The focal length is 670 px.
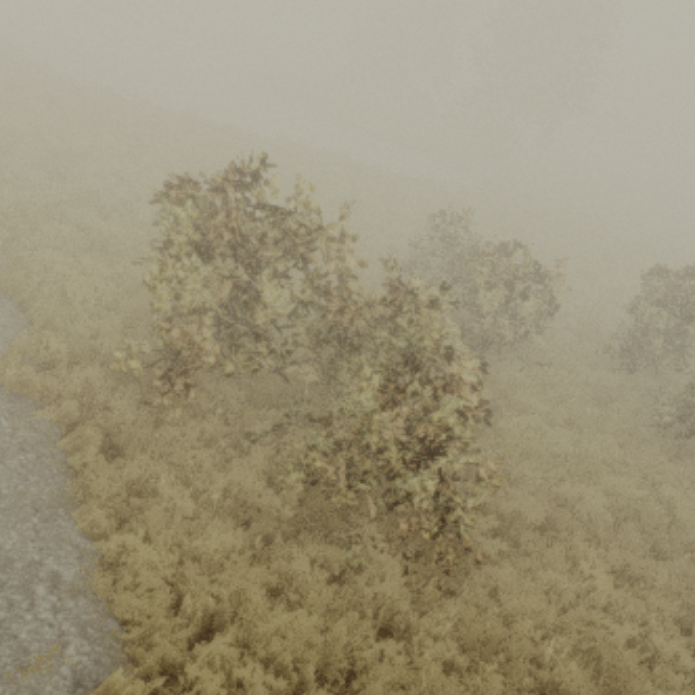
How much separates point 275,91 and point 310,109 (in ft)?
17.8

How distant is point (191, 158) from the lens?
71.8 ft

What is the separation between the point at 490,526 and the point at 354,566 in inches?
91.3

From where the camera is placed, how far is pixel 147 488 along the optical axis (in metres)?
7.79

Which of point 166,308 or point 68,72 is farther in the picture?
point 68,72

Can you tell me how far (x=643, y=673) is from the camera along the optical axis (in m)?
7.28

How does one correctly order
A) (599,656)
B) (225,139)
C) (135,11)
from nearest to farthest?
(599,656), (225,139), (135,11)

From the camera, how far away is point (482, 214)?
28.0 m

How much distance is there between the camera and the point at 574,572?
8.53 metres

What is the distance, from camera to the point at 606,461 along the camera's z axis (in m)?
11.8

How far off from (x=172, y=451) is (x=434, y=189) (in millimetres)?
24613

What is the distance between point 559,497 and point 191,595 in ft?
20.0

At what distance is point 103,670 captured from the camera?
5.17m

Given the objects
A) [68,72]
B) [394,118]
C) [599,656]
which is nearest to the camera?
[599,656]

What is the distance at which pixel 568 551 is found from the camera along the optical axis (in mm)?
8848

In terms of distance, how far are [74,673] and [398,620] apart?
10.7 ft

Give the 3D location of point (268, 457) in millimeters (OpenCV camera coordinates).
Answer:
(-1061, 1487, 8877)

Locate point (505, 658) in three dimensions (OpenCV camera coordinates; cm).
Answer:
(161, 320, 678)

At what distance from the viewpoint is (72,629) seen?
539 cm

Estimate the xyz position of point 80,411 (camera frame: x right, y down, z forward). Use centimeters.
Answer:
(-345, 83, 847)

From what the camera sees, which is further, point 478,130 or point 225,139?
point 478,130

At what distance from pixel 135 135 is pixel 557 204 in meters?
23.5

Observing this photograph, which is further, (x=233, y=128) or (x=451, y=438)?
(x=233, y=128)
